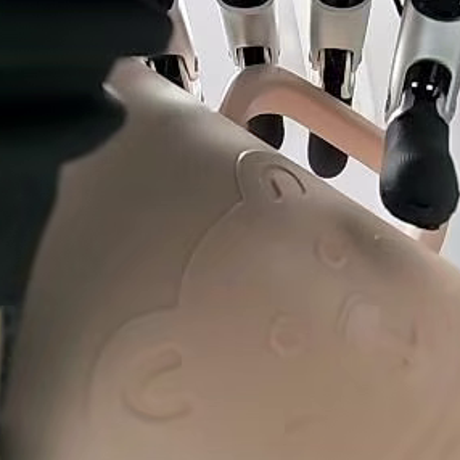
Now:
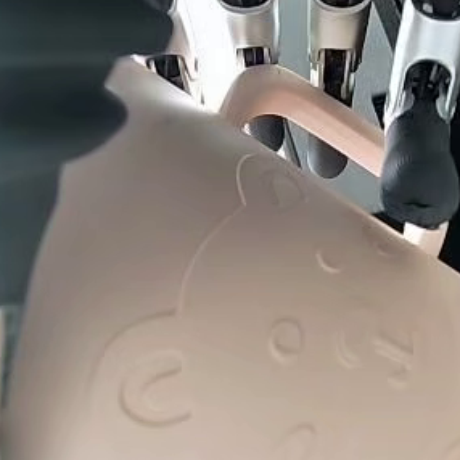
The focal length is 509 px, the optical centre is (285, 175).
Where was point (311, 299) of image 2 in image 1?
moved
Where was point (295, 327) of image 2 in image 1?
moved
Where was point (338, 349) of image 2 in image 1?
moved
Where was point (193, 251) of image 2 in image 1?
moved
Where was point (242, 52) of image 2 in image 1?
moved
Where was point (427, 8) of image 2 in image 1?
on the gripper
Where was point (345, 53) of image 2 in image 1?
on the gripper
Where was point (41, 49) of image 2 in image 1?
on the gripper
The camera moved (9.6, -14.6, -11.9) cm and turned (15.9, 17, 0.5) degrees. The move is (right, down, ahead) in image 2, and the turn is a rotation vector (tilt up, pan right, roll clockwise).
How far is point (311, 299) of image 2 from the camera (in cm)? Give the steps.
In image 1: it moved, so can't triangulate
Depth by eye: about 8.3 cm
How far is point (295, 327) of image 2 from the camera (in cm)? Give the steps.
In image 1: it moved, so can't triangulate
Depth by eye: about 8.0 cm
